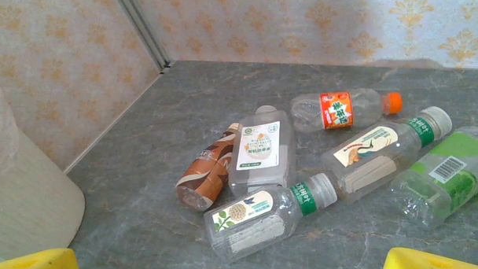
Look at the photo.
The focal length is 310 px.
If this photo were flipped upside down, would the orange-capped bottle at (344, 109) appear above the squat white-labelled bottle at (259, 150)?
No

If the items were listed from top to bottom as they appear in the image, would the green-capped bottle at (266, 212) come after the squat white-labelled bottle at (259, 150)?
Yes

With x set to the squat white-labelled bottle at (259, 150)'s center column, would img[:, :x] contain the tan-labelled bottle at (384, 150)'s center?
No

If the tan-labelled bottle at (384, 150) swapped spots with whatever lies at the centre of the frame, would the centre item head right or left?
Right

If a scanner read this picture from top to bottom, which of the green-capped bottle at (266, 212) or the orange-capped bottle at (344, 109) would get scanned last?
The green-capped bottle

